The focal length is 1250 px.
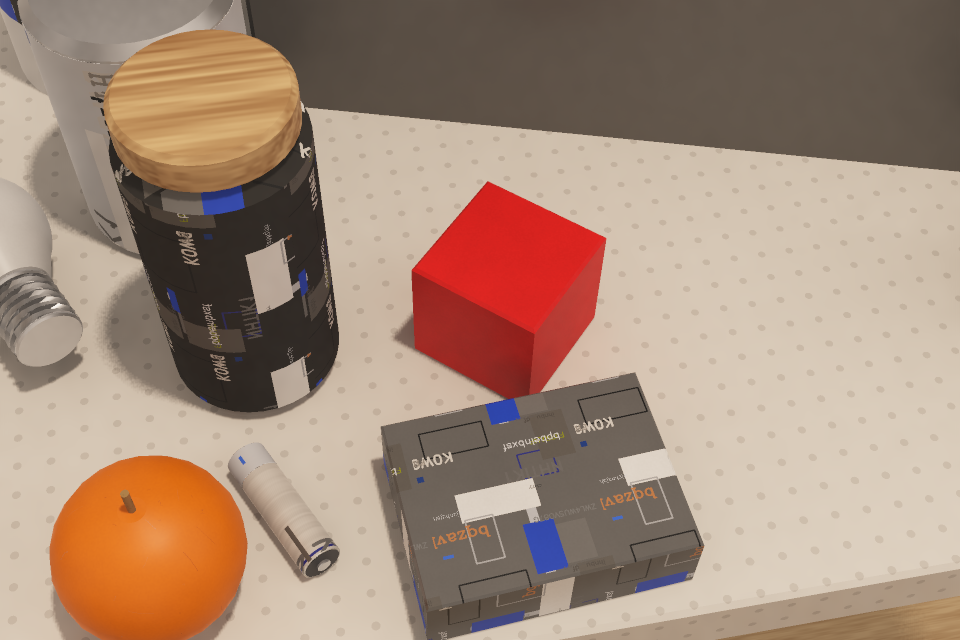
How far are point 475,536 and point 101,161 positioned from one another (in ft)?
0.631

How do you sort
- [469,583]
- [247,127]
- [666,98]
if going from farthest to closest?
[666,98] → [469,583] → [247,127]

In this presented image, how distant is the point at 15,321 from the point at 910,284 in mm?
337

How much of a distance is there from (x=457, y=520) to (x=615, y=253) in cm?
14.9

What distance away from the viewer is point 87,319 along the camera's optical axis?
1.565 ft

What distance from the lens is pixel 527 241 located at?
0.439 metres

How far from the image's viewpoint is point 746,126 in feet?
1.718

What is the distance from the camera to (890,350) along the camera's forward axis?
47.5cm

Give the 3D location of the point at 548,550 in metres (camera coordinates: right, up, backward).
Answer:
(0.022, -0.073, -0.394)

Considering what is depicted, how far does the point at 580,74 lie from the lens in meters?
0.512

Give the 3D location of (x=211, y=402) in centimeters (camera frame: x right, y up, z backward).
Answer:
(-9.6, -3.0, -44.7)

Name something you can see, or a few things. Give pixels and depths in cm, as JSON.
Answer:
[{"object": "box", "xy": [537, 505], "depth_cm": 40.3}, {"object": "battery", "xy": [283, 509], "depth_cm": 41.5}]

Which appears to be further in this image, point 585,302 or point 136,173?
point 585,302

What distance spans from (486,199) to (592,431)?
0.306 feet

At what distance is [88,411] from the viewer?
453 mm

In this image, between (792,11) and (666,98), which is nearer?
(792,11)

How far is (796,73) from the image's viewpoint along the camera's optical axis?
497 millimetres

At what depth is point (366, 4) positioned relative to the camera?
496 millimetres
